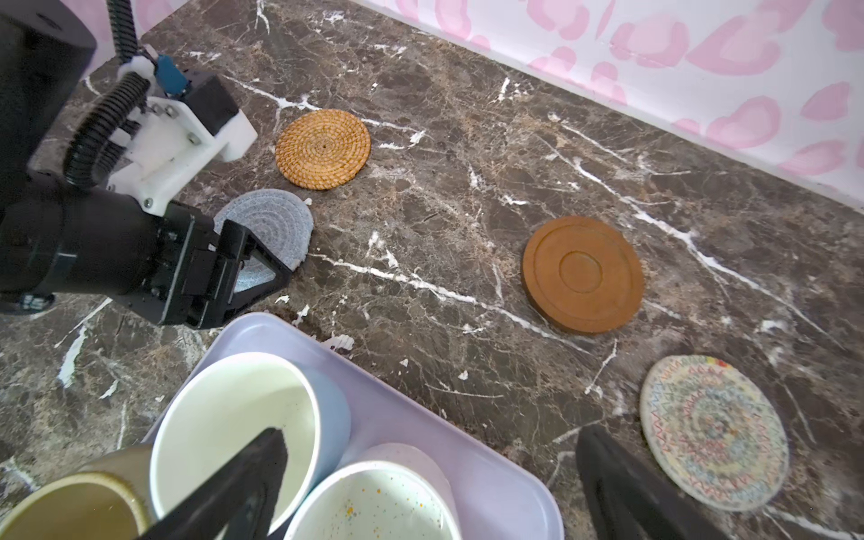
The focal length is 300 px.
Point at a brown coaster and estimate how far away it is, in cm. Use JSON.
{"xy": [583, 282], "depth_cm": 28.1}
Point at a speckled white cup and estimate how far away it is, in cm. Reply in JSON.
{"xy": [385, 497], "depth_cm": 22.8}
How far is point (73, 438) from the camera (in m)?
0.25
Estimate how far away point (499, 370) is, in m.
0.26
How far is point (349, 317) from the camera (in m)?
0.28
